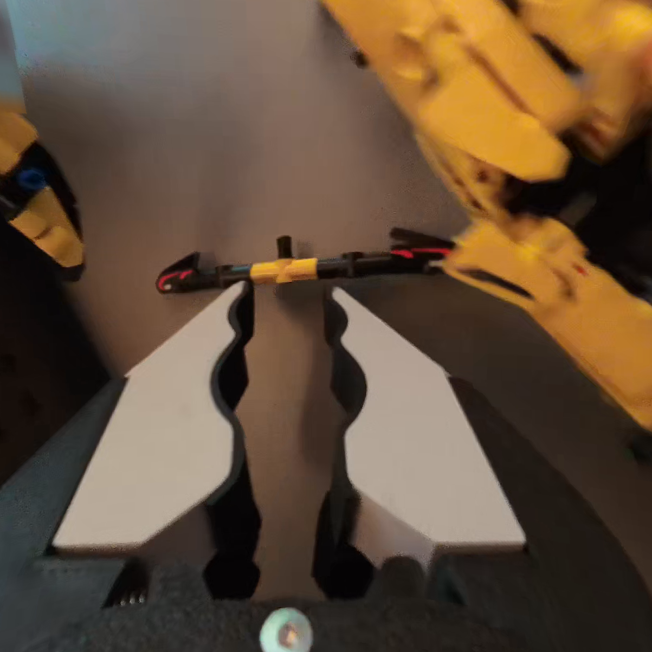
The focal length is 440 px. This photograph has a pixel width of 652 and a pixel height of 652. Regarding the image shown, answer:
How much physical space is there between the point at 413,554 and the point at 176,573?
34mm

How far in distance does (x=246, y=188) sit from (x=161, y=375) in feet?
0.32

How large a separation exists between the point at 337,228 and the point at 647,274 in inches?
3.50

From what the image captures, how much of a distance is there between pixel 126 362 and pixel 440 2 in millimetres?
166

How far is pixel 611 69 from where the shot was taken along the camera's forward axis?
0.08 metres

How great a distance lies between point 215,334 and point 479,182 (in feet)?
0.23

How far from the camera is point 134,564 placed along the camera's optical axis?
5.9cm

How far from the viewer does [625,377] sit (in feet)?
0.32

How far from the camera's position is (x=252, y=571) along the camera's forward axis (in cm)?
16.8

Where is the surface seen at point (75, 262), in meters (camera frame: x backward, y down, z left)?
(-0.130, -0.019, 0.078)

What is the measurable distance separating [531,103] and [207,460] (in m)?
0.10

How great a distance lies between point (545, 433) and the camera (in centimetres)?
13.8

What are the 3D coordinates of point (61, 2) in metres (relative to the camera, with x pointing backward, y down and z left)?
(-0.189, -0.143, 0.118)

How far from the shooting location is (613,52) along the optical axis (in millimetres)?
77

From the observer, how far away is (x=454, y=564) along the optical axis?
0.203 feet

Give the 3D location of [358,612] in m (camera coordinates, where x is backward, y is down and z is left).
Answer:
(-0.051, 0.034, -0.004)

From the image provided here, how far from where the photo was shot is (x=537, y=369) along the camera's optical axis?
5.44 inches

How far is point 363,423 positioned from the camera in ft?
0.27
